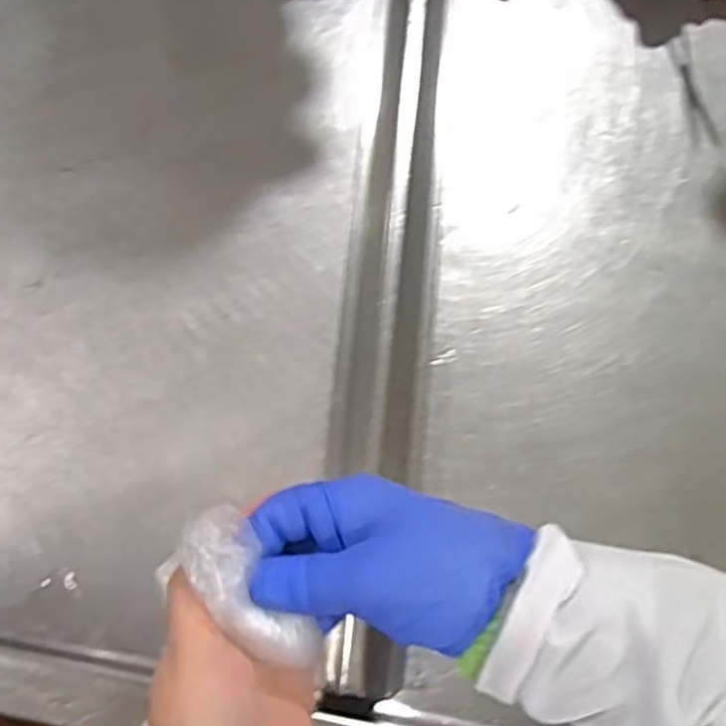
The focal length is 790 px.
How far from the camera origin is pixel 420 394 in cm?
60.2

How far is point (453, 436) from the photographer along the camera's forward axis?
59.5cm

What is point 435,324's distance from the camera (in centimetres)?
62.4

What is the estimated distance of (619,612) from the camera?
290 millimetres

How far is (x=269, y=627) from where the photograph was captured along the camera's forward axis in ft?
1.083

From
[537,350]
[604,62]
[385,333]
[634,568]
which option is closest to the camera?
[634,568]

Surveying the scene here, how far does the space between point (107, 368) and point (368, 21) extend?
39.0cm

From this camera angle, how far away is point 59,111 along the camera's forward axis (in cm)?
67.3

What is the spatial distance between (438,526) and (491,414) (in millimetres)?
294

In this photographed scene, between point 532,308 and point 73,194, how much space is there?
393 millimetres

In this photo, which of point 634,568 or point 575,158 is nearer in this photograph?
point 634,568

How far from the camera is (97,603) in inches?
21.81

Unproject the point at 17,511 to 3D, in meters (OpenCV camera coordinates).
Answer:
(-0.253, 0.109, 0.578)

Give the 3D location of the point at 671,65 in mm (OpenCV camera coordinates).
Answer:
(279, -270, 705)

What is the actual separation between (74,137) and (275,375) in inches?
10.98

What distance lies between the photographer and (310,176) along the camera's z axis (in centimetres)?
66.7

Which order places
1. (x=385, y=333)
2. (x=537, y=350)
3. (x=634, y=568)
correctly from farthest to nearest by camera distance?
(x=537, y=350), (x=385, y=333), (x=634, y=568)

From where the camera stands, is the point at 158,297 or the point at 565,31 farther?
the point at 565,31

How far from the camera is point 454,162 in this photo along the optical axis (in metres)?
0.671

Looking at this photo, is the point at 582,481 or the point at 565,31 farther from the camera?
the point at 565,31

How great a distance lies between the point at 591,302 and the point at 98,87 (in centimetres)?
46.2

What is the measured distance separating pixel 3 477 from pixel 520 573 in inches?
17.13

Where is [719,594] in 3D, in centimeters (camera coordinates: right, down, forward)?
(12.9, 8.3, 29.6)
